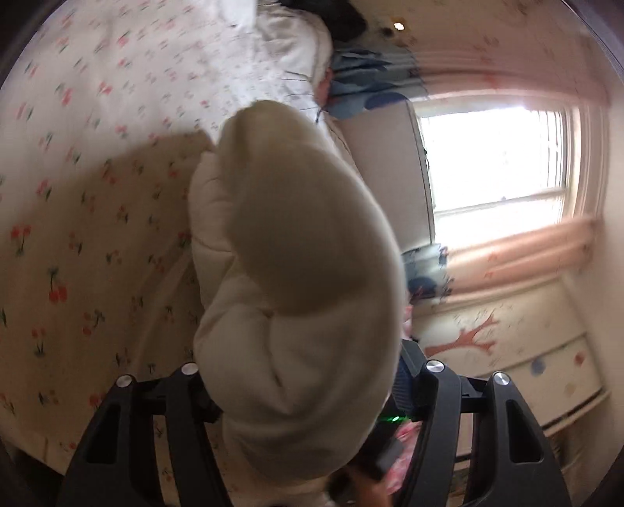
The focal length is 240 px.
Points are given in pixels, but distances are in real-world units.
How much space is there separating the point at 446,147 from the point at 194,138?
138.4 cm

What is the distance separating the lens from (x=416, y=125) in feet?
2.99

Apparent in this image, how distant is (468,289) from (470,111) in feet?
3.70

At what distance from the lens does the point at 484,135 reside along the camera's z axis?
1003 mm

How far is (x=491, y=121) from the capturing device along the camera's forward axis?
936mm

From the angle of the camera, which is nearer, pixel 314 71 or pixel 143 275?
pixel 143 275

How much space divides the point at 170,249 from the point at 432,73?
42.90 inches

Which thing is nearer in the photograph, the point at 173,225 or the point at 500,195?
the point at 173,225

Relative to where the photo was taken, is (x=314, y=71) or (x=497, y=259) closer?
(x=314, y=71)

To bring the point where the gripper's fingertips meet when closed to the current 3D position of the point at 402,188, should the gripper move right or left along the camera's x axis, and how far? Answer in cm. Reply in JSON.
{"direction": "right", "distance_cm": 45.8}

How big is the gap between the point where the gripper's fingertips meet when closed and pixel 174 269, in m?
0.11

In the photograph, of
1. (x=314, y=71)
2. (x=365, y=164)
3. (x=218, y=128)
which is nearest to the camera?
(x=218, y=128)

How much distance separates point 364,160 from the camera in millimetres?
1044

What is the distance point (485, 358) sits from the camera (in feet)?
4.05

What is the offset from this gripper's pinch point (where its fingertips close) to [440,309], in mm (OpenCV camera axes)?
(1004, 365, 1528)

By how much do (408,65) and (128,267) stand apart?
1.08 m

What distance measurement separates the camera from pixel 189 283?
0.17 metres

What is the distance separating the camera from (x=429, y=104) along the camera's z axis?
84.5 centimetres

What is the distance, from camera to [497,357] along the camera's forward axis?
3.894ft

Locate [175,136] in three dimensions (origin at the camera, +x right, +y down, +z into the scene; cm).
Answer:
(-12.9, -11.5, 17.6)

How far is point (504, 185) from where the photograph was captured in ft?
3.71

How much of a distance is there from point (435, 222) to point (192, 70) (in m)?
1.46

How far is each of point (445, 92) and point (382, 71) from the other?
0.905 feet

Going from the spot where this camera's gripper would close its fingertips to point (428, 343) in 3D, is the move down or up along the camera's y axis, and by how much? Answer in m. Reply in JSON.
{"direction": "down", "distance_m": 0.593}

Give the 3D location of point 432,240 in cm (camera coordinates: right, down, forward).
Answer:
(71.3, -11.3, 129.3)

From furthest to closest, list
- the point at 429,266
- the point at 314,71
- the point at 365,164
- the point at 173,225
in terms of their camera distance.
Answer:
the point at 429,266 → the point at 365,164 → the point at 314,71 → the point at 173,225

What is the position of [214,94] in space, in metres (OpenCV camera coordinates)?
(-0.130, -0.219, 0.242)
